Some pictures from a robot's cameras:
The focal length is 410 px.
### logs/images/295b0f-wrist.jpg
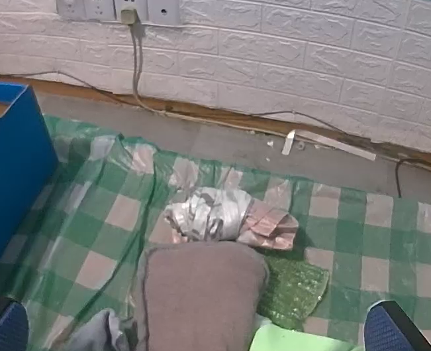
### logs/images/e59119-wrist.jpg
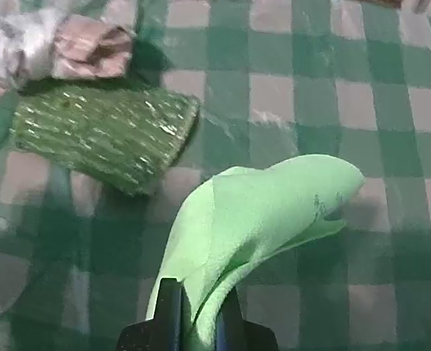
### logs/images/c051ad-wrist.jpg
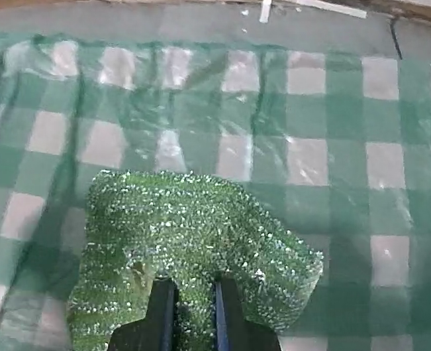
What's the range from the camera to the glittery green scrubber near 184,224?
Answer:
5.2 inches
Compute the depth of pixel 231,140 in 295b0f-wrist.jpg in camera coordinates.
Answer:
39.9 inches
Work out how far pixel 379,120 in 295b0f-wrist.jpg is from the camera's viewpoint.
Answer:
36.2 inches
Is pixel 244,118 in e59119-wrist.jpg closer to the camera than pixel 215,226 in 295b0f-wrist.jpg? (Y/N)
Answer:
Y
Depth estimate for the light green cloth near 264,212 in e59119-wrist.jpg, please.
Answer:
5.0 inches
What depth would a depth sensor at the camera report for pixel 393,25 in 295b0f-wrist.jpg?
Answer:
29.2 inches
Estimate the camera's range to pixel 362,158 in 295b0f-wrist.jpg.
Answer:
38.4 inches
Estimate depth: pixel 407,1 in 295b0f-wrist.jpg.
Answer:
27.4 inches
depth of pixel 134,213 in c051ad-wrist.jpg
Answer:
5.5 inches
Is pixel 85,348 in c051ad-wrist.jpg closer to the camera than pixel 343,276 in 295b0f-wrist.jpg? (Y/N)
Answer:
Y
